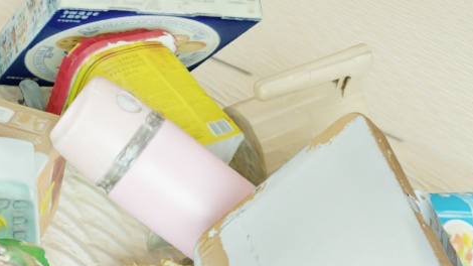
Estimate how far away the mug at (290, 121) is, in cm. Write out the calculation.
Edge pixels: (236, 152), (372, 64)
Actual size ≈ 13.3 cm
Size in the image = √((372 - 236)² + (152 - 64)²) = 162 px
Focal length ≈ 920 px
Distance = focal length × actual size / size in the image = 920 × 13.3 / 162 = 75.5 cm
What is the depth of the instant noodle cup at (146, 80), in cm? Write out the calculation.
Edge pixels: (52, 85), (243, 139)
Actual size ≈ 15.5 cm
Size in the image = √((243 - 52)² + (139 - 85)²) = 198 px
Distance = focal length × actual size / size in the image = 920 × 15.5 / 198 = 72.0 cm
